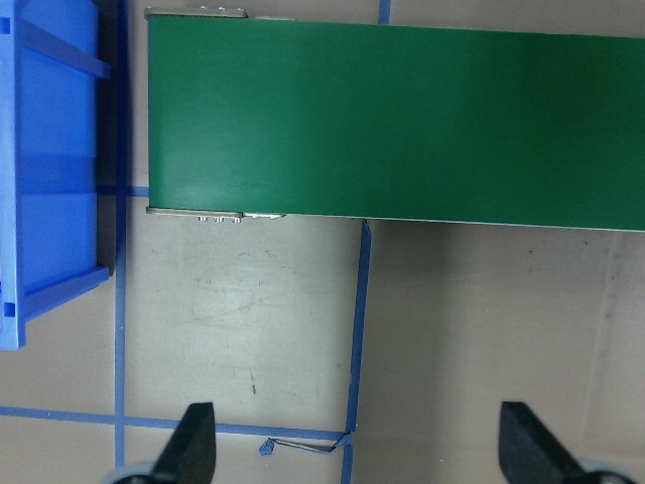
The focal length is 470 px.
Estimate how far from the lens the point at (x=537, y=298) is. -> 18.2 inches
Which is farther away in this picture, the point at (x=139, y=73) or the point at (x=402, y=178)? -> the point at (x=139, y=73)
Would you say the point at (x=41, y=107) or the point at (x=198, y=356) is farther from the camera? -> the point at (x=198, y=356)
Is the point at (x=621, y=123) nearer than 20 inches to the camera or not? (Y/N) -> Y
At what distance from the camera does the point at (x=61, y=141) appear? -> 15.0 inches
The point at (x=537, y=298) to the point at (x=41, y=107), how far? -> 18.3 inches
